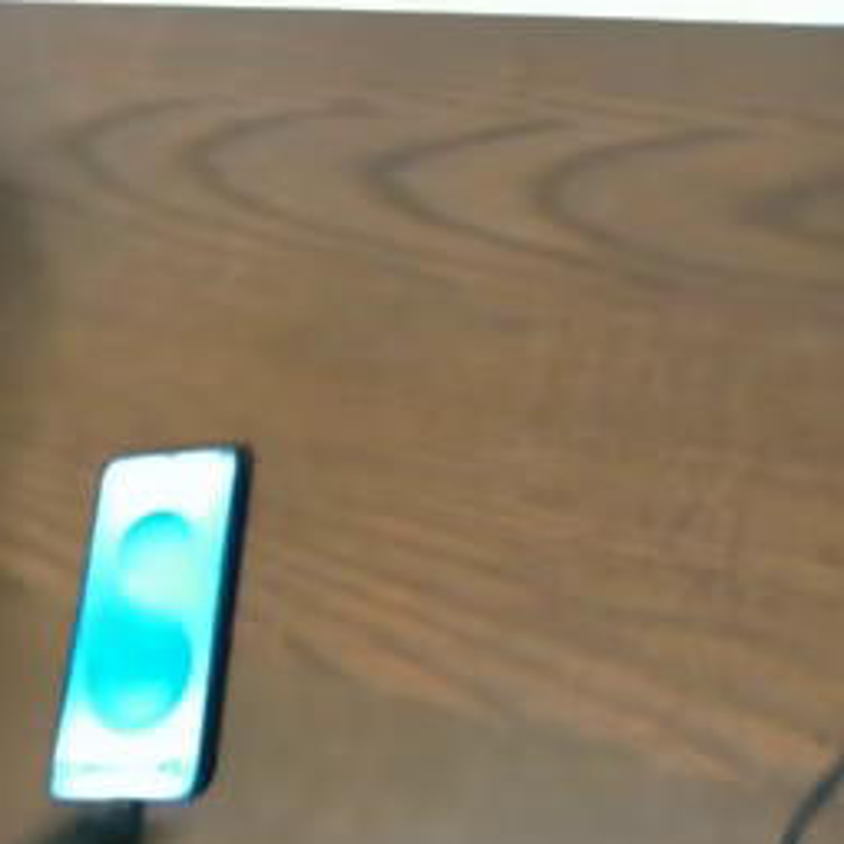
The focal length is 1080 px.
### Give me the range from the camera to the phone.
46.0 cm

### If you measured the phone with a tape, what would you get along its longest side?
15.6 cm

